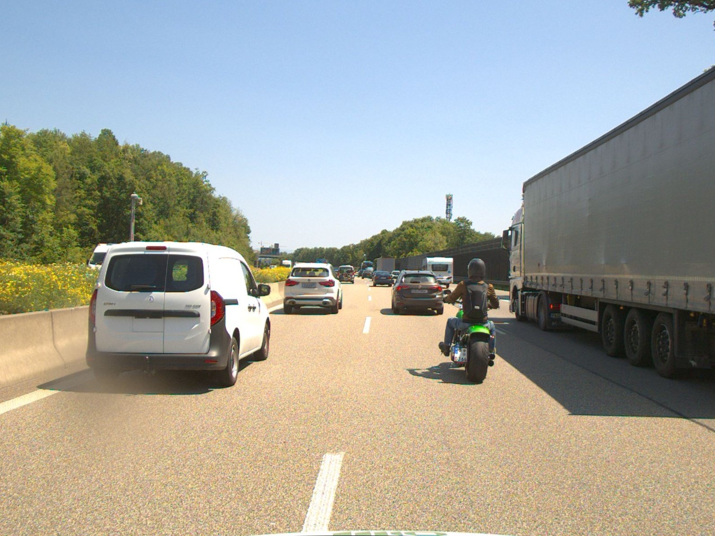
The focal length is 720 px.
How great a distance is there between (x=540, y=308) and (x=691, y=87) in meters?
10.2

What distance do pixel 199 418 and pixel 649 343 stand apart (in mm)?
7774

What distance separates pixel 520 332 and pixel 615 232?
5790mm

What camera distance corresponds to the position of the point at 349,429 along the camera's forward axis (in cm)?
697

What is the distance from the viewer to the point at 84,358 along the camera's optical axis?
314 inches

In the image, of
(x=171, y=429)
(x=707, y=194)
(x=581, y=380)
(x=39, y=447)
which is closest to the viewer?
(x=39, y=447)

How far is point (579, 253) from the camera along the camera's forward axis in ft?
51.4

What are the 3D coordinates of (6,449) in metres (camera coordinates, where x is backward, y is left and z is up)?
(-6.03, 2.94, -1.45)

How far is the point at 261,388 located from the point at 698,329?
592 centimetres

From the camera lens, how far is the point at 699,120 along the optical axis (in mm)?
9735

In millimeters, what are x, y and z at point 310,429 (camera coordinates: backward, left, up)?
(-7042, 456, -1501)

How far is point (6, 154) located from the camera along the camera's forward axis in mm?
70190

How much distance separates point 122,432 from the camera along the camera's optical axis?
6.66 meters

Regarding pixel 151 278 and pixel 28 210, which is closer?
pixel 151 278

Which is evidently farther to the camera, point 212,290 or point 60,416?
point 212,290

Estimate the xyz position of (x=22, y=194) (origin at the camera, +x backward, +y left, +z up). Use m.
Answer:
(-70.53, 32.87, 6.87)

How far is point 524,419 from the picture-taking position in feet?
24.7

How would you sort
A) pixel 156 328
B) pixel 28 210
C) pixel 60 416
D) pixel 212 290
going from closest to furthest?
pixel 60 416 → pixel 156 328 → pixel 212 290 → pixel 28 210

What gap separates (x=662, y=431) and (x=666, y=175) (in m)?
5.03

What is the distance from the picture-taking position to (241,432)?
6835 millimetres

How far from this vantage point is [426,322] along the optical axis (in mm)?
21497

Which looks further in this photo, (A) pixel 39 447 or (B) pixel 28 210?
(B) pixel 28 210

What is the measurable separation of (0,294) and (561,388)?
8.33 meters
